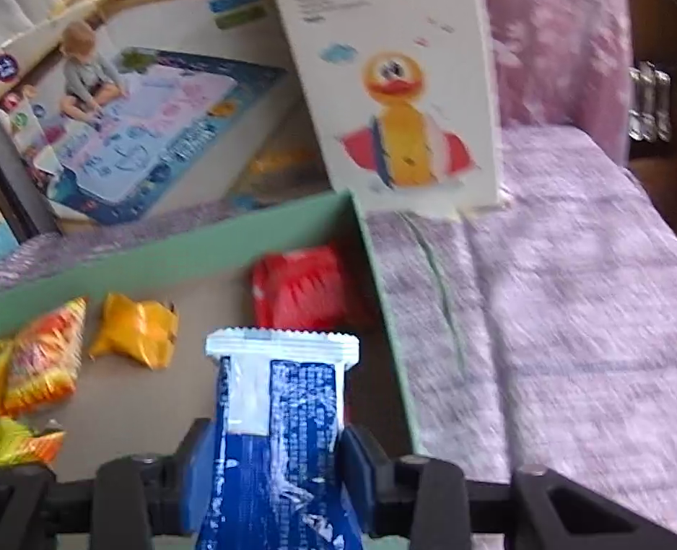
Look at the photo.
Operator: I need the actual distance from the surface at (x=221, y=97) to the white duck carton seen at (x=397, y=60), not the on-screen one.
Robot: ~17.7 centimeters.
Operator: Can you see the play-mat box?
Robot: Yep.
Operator: Depth reading at the blue-and-white snack packet?
Robot: ~13.6 centimeters.
Operator: whats closer to the camera the surface at (x=106, y=476) or the surface at (x=462, y=59)
Robot: The surface at (x=106, y=476).
Operator: Estimate depth: the purple striped cloth seen at (x=584, y=299).
Robot: ~32.6 centimeters.
Operator: Can you measure the surface at (x=675, y=143) to the surface at (x=470, y=58)?
Robot: ~56.3 centimeters.
